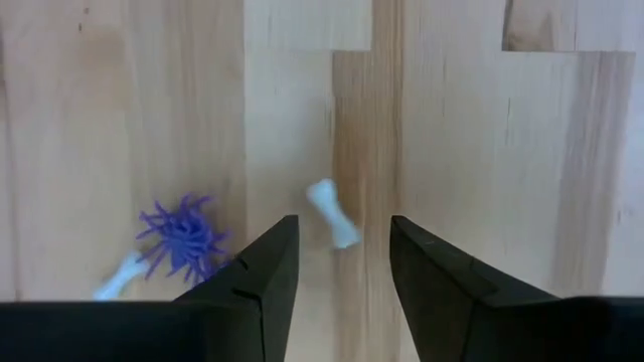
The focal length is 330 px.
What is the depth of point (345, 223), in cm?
11.9
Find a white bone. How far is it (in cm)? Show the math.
Location: (320, 192)
Edges: (317, 183), (349, 246)
Size in the image = sqrt((349 - 317)^2 + (246 - 183)^2) = 71 px
True size: about 2.6 cm
Distance from the camera = focal length * true size / size in the image = 330 * 2.6 / 71 = 12.1 cm
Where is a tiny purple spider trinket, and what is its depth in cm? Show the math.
Location: (191, 239)
Edges: (139, 233), (219, 243)
Size in the image = sqrt((219 - 139)^2 + (243 - 233)^2) = 81 px
True size: about 3.0 cm
Distance from the camera = focal length * true size / size in the image = 330 * 3.0 / 81 = 12.2 cm
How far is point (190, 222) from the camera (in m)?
0.119
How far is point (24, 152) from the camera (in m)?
0.120
